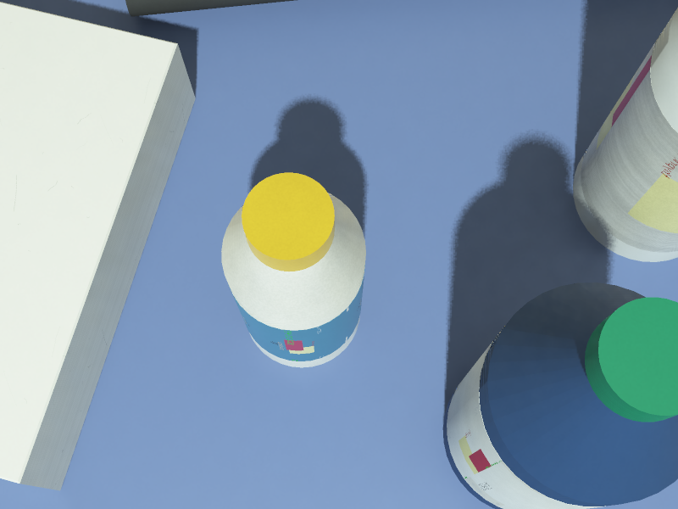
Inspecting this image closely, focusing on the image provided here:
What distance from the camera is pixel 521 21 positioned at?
0.455 m

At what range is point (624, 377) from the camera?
22.2 centimetres

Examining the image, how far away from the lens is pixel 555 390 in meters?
0.251

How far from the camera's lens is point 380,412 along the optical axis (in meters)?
0.395

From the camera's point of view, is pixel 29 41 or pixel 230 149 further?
pixel 230 149

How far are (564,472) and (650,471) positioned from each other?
2.4 centimetres

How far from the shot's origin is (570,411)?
0.813 ft

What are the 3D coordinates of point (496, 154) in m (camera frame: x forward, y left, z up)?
(0.433, -0.076, 0.048)

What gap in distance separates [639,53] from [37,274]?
0.306 metres

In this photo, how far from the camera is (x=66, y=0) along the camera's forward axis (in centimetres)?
45.8

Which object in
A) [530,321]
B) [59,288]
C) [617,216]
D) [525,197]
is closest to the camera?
[530,321]

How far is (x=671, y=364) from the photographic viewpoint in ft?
0.732

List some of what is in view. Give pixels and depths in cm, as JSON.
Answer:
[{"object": "bottle", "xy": [296, 270], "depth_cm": 29.6}]

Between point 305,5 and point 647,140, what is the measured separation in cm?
20.0

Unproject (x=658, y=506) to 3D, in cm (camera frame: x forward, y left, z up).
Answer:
(38.3, -13.6, -10.7)

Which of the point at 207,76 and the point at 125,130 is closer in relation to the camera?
the point at 125,130

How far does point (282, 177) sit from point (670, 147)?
0.465 feet

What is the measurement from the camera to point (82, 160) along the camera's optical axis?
0.374 metres
